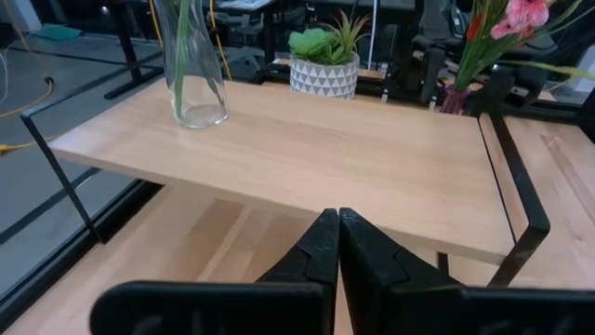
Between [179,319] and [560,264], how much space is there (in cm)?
48.1

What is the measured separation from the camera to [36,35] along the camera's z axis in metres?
3.594

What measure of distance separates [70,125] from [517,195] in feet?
8.976

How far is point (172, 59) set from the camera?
0.918ft

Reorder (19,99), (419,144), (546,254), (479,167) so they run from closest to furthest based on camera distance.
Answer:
1. (479,167)
2. (419,144)
3. (546,254)
4. (19,99)

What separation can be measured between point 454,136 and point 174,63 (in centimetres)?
28.6

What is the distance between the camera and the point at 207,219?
0.406 m

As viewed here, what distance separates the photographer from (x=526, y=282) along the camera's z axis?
345 mm

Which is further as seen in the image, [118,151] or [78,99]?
[78,99]

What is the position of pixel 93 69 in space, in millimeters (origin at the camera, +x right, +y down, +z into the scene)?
(-2044, -995, 2940)

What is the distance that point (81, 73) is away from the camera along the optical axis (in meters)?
2.846

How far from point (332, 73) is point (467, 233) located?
1.284ft

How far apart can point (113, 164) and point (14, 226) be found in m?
1.736

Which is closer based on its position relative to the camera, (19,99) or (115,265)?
(115,265)

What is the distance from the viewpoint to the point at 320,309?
36mm

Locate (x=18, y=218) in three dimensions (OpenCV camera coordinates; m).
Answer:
(-1.436, 0.245, 1.514)

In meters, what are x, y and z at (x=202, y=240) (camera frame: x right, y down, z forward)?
(-0.123, 0.088, 0.377)

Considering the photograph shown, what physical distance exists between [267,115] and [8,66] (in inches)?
156.72

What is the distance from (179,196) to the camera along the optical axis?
43.8cm

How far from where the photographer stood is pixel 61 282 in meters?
0.324

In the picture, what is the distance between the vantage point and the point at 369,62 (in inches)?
39.72

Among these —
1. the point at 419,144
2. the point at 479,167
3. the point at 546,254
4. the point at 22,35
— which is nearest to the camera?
the point at 479,167

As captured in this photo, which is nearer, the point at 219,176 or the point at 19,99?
the point at 219,176
